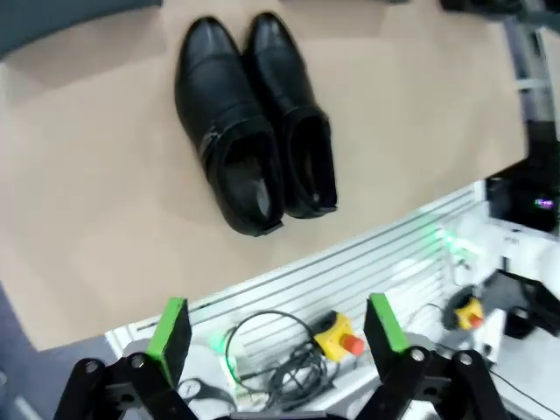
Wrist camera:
1. Of the two, the spot at (227,368) and the spot at (338,59), which is closest to the camera?
The spot at (338,59).
2. Estimate depth: the spot at (436,318). Roughly is fine.
0.83 metres.
3. Camera distance of the spot at (217,274)? Roughly is fine.
0.41 metres.
4. How far are the spot at (21,153) and the spot at (343,29) from each other? Roughly is fine.
0.49 metres.
5. What is the Euclidean distance between the spot at (527,339) and the spot at (227,368)? Roughly is fine.
2.86 metres.
